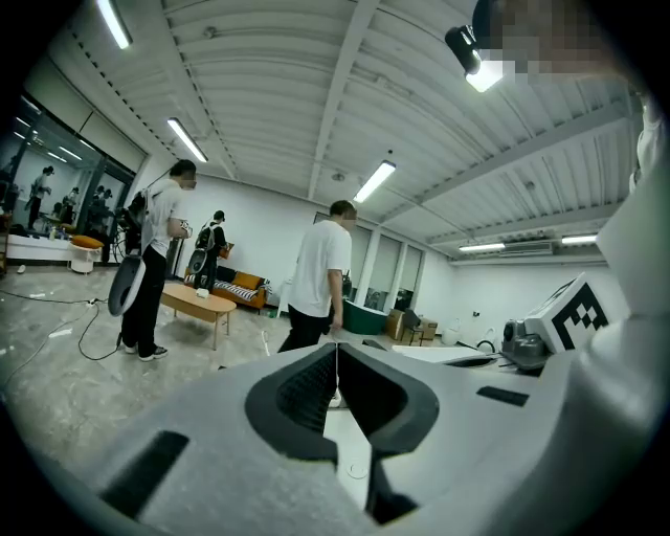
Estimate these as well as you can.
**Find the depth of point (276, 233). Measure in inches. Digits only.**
144.3

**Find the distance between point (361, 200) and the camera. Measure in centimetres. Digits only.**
278.6

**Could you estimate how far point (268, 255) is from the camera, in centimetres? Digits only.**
361.4

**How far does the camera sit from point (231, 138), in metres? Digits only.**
2.009

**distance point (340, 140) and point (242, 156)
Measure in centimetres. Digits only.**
210.3

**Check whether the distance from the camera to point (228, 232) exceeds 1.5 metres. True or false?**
true

